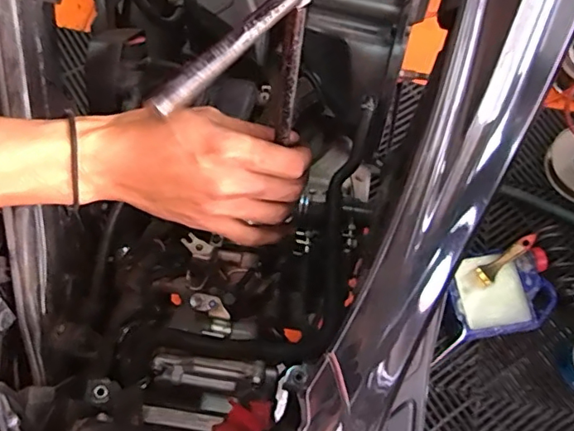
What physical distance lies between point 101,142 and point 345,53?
0.290 meters

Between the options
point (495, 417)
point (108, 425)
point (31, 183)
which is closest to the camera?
point (31, 183)

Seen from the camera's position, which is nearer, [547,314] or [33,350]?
[33,350]

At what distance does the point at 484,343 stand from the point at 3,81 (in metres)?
0.799

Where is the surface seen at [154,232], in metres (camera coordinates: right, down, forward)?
(-0.134, 0.017, 0.536)

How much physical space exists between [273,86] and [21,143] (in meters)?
0.323

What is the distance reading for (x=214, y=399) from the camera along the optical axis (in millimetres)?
486

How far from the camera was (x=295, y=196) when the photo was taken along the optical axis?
35.9 centimetres

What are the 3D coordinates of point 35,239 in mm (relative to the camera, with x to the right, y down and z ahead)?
(-205, 19, 434)

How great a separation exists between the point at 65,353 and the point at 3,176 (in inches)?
8.46

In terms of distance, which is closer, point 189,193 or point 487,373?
point 189,193

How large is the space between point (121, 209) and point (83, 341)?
0.131m

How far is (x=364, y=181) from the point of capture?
60.1 centimetres

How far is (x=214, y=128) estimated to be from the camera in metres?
0.327

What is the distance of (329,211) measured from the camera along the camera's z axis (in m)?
0.528

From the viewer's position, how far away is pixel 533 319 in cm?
84.4

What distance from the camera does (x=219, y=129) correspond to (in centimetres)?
32.6

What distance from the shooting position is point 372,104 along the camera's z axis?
1.715 feet

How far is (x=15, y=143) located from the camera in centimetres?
30.4

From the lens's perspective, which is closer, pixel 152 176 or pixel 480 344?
pixel 152 176

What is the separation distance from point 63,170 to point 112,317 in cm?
20.6

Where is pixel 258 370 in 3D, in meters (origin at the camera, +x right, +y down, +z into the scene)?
(-0.025, 0.137, 0.463)

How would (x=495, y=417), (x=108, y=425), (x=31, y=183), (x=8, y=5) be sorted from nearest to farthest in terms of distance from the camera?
(x=31, y=183)
(x=108, y=425)
(x=8, y=5)
(x=495, y=417)
